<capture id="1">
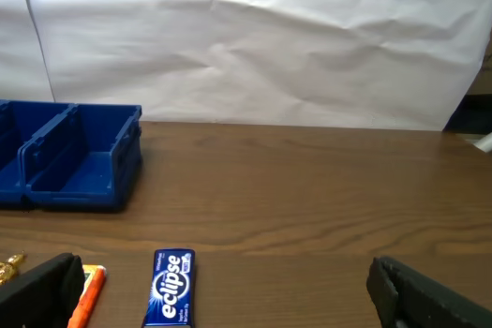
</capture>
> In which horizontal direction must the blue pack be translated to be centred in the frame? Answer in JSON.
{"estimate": "right"}
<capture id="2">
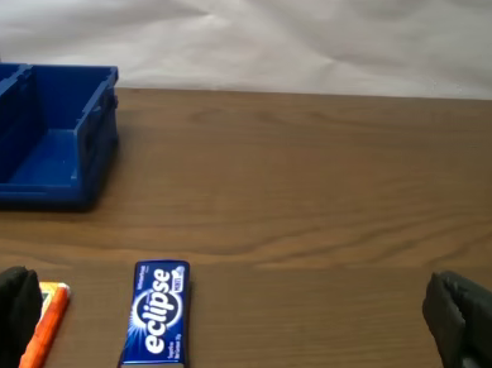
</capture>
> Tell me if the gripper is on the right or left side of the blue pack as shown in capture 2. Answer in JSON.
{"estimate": "right"}
